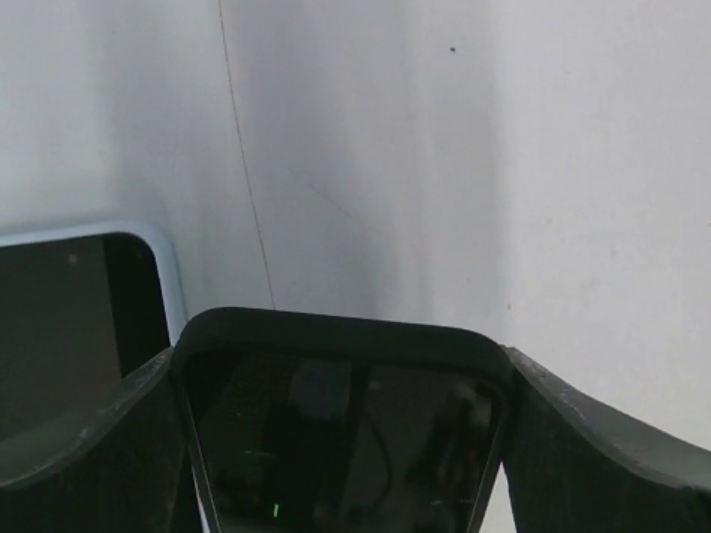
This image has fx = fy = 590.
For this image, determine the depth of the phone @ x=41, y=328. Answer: 18.6 centimetres.
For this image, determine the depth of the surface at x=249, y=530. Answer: 14.6 centimetres.
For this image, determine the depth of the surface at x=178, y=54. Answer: 18.7 centimetres.
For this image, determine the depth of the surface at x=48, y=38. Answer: 18.5 centimetres.
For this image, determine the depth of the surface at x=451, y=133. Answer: 19.4 centimetres.
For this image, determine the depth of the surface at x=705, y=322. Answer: 20.6 centimetres.
